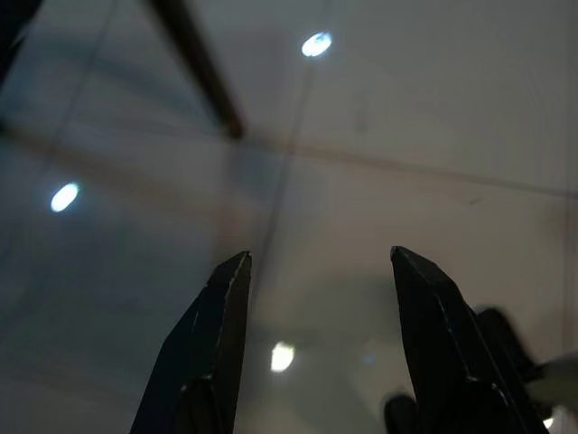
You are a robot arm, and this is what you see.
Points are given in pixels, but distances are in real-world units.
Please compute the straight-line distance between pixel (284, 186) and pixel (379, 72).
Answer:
34.8 cm
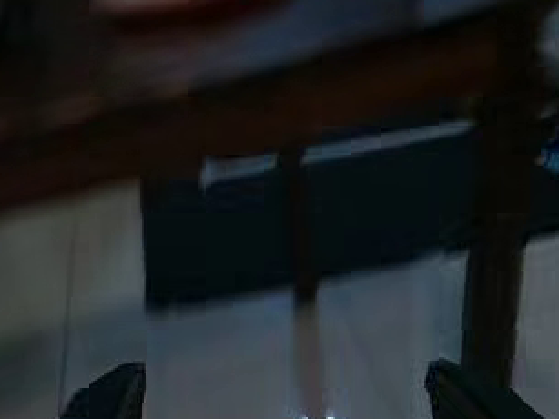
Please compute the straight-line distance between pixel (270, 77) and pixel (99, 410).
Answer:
48.8 cm
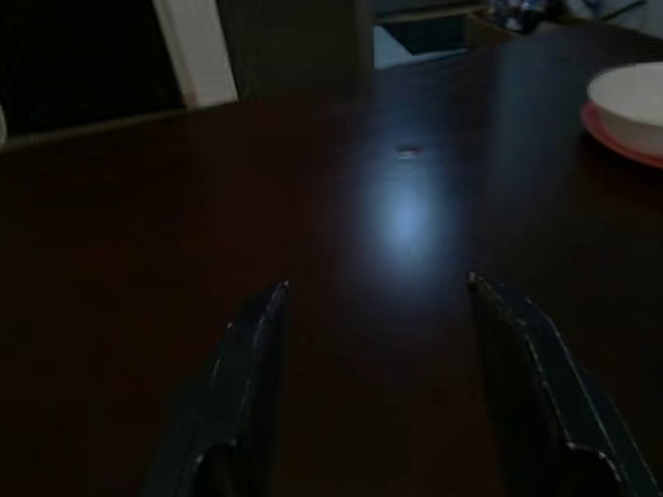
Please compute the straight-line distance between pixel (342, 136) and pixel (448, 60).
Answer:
25.6 cm
